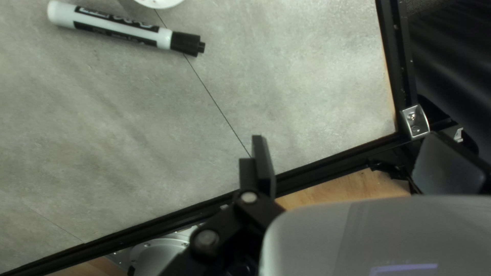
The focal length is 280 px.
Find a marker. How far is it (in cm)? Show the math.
Pixel: (127, 31)
Edges: (123, 39), (128, 19)
Size in the image = sqrt((128 - 123)**2 + (39 - 19)**2) = 21 px
Actual size ~ 1.5 cm
Depth = focal length * actual size / size in the image = 280 * 1.5 / 21 = 20.0 cm
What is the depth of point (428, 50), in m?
0.377
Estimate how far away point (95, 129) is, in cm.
27.7
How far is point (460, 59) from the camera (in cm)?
33.0
